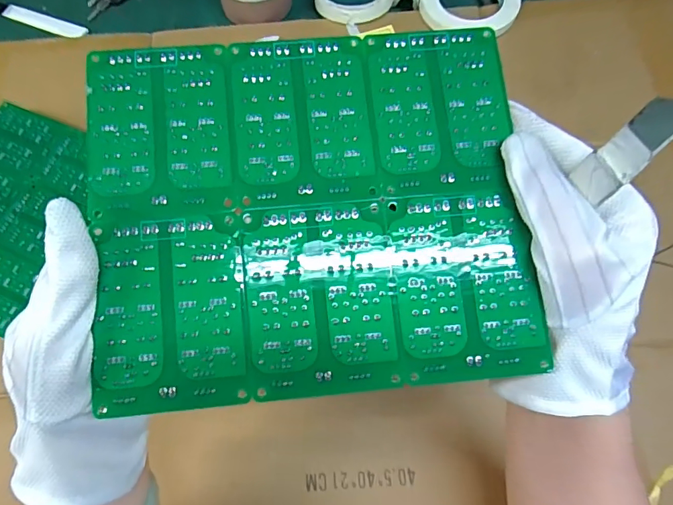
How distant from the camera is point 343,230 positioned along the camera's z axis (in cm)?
21.3

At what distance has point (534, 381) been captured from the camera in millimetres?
226

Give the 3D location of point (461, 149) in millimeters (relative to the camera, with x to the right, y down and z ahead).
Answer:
(61, -51, 225)

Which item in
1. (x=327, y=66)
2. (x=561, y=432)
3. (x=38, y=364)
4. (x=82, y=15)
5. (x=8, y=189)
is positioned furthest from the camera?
(x=82, y=15)

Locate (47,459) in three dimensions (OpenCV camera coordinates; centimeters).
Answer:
(-12.6, 9.1, 18.2)

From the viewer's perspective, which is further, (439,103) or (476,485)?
(476,485)

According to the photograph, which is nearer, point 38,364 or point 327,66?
point 38,364

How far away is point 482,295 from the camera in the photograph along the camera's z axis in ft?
0.70

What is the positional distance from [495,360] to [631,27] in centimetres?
55.0

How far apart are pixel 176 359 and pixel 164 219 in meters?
0.07

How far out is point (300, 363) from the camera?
20.0 cm

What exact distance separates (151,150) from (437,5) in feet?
1.48

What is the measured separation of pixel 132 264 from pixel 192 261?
0.090ft

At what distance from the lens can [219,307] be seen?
7.84 inches

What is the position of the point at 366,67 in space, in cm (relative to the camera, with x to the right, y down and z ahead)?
(1.5, -9.5, 22.8)

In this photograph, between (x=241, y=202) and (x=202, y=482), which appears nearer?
(x=241, y=202)

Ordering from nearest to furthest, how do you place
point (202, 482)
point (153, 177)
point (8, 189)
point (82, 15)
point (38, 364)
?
point (38, 364) → point (153, 177) → point (202, 482) → point (8, 189) → point (82, 15)

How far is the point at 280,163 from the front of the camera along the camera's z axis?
0.701ft

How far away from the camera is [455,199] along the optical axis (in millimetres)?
221

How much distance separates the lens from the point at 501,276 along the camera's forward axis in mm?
217

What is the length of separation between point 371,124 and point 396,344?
10.8cm

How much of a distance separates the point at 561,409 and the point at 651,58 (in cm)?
49.7

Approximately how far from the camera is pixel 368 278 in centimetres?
21.1
